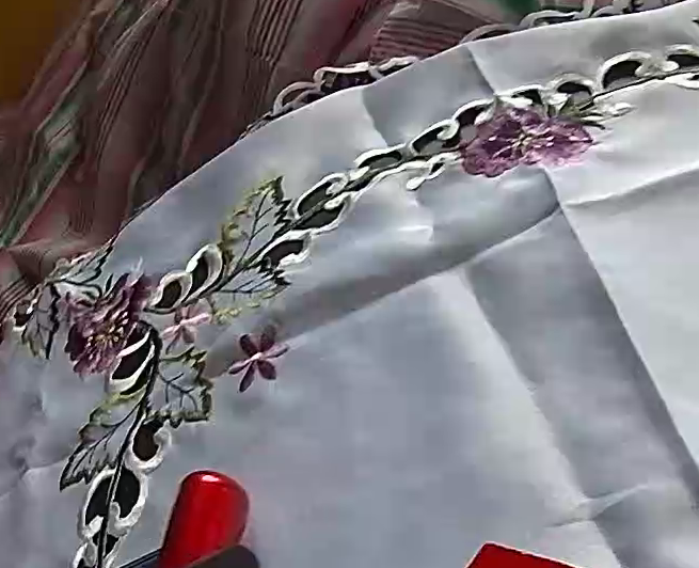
Q: What's the camera depth reading for the spot at (112,142)?
A: 56.2cm from the camera.
Q: How far off is the spot at (136,62) from whoever took this picture?
A: Approximately 53.9cm.
Q: Is it the spot at (115,82) or the spot at (467,183) that's closer to the camera?
A: Going with the spot at (467,183).
Q: What is the depth value of the spot at (488,190)?
A: Roughly 27.4cm from the viewpoint.
Q: I'm wondering how far the spot at (112,142) is from the spot at (488,190).
A: The distance is about 40.9cm.
